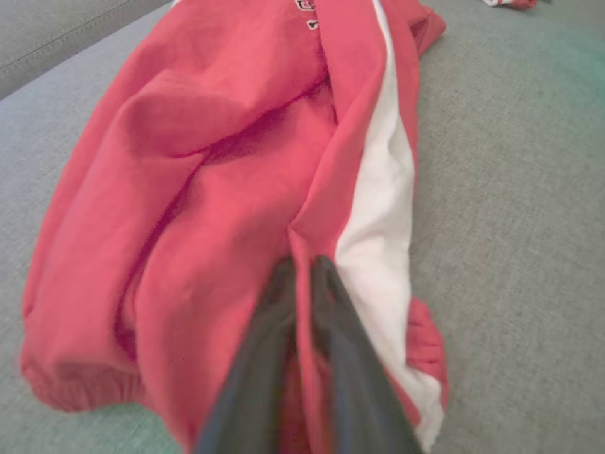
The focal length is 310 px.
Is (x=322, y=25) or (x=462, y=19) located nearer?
(x=322, y=25)

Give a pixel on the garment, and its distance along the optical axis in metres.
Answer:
(202, 188), 0.110 metres

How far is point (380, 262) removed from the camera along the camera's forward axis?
0.098 metres

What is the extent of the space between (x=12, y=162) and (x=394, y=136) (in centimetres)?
19.8

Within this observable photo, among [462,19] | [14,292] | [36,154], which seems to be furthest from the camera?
[462,19]

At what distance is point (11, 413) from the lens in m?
0.096

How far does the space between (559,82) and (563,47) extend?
51mm

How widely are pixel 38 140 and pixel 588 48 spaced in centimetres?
38.2

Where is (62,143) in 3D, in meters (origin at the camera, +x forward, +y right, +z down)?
(0.167, -0.131, -0.046)

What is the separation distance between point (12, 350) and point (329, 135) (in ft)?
0.479

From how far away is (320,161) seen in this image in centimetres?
10.9

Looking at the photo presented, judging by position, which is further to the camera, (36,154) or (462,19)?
(462,19)

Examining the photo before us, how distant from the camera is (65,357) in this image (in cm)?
8.4

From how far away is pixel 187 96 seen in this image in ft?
0.369

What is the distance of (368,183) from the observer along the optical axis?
4.30 inches

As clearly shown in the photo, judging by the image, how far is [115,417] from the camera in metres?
0.096

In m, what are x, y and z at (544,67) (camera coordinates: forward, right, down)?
(0.204, 0.162, -0.107)

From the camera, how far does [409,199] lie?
0.373 feet
